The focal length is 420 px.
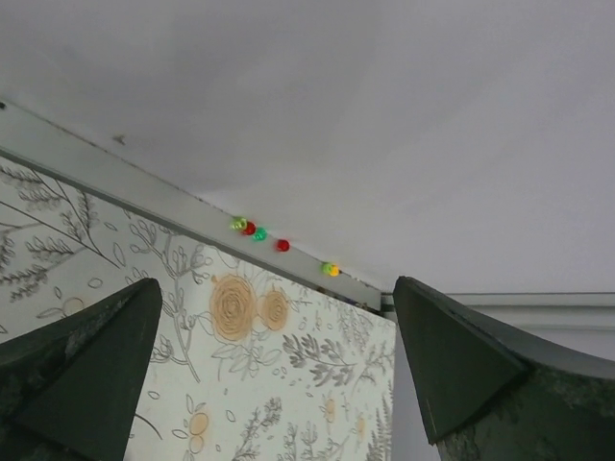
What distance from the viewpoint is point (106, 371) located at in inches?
3.95

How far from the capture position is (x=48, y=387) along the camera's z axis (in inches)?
2.95

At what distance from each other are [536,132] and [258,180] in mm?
122

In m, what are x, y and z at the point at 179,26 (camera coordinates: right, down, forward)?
(-0.037, -0.058, 0.116)

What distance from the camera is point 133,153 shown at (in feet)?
0.632

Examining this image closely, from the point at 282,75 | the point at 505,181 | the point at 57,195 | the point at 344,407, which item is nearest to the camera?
the point at 282,75

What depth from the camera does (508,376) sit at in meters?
0.078

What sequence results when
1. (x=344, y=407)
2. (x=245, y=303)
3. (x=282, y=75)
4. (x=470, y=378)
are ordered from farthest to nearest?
(x=344, y=407)
(x=245, y=303)
(x=282, y=75)
(x=470, y=378)

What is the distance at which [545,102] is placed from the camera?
0.442ft

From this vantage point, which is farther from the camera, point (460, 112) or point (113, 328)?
point (460, 112)

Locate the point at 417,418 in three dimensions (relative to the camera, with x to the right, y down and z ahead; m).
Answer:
(0.113, 0.194, 0.434)

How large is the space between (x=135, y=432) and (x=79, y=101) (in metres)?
0.146

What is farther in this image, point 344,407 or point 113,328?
point 344,407

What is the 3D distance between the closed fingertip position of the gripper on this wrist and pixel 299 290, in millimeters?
156

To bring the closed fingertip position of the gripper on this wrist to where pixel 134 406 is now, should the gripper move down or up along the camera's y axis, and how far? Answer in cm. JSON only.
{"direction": "down", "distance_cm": 3.2}

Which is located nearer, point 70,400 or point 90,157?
point 70,400

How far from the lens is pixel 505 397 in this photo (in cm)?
7.9

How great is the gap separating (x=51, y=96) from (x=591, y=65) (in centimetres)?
18.0

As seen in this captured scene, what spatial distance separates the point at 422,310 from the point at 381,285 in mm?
323

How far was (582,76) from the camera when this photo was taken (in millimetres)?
122

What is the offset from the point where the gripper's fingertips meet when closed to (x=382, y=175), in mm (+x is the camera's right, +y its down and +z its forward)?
(45, -45, 45)

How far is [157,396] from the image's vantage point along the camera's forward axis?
0.193 meters

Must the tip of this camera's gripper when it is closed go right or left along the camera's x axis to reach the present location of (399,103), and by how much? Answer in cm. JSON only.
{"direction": "right", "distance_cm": 4.2}

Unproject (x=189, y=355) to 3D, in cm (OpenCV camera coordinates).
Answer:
(-6.2, 6.6, 21.2)

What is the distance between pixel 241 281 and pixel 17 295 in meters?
0.126

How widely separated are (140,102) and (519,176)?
15.6 centimetres

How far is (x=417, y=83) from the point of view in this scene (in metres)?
0.131
